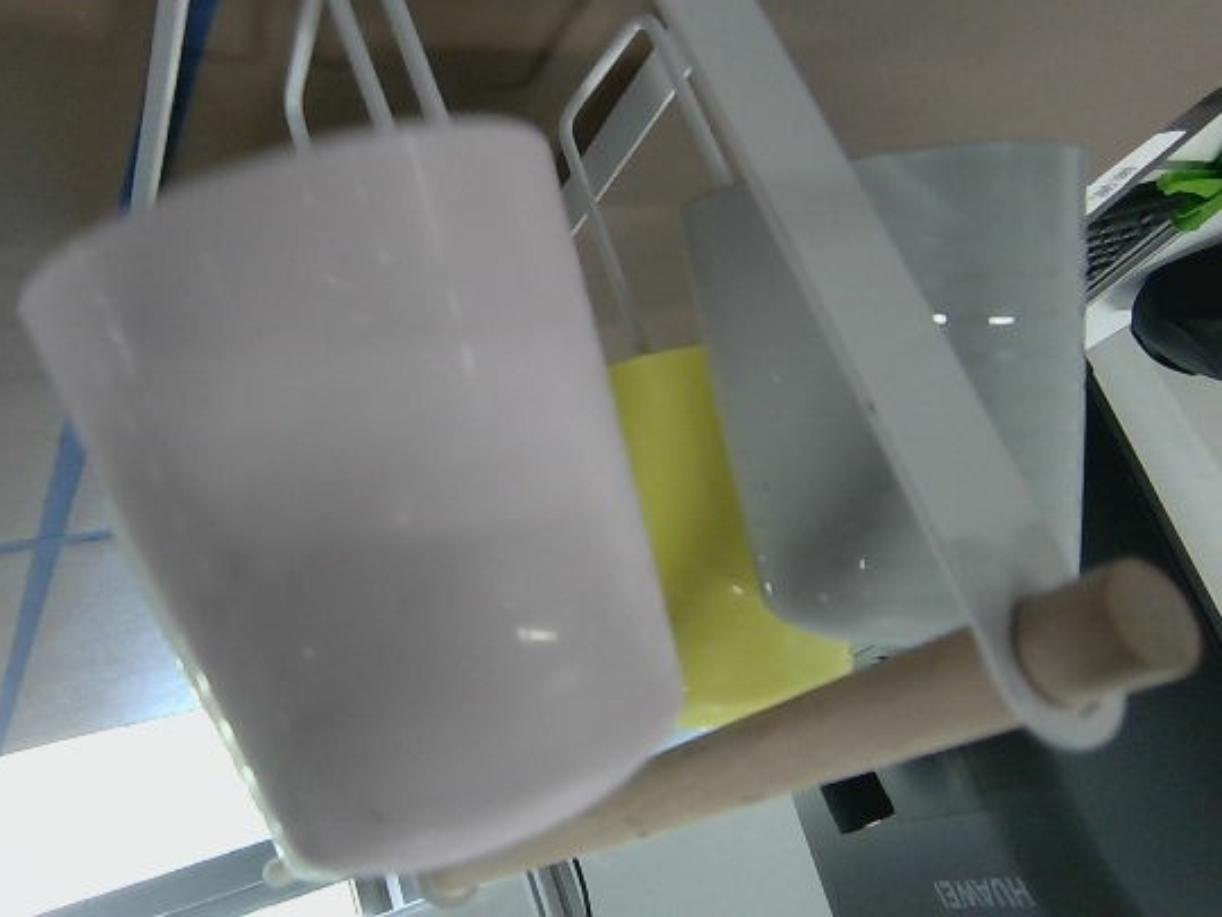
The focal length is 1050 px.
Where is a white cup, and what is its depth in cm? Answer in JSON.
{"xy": [324, 363], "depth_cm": 14.1}
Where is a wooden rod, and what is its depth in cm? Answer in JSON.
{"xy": [1114, 632], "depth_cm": 11.4}
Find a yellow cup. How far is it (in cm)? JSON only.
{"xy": [747, 662], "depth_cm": 23.4}
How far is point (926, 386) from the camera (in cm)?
13.8
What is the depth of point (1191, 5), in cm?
34.8
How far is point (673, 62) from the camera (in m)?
0.267
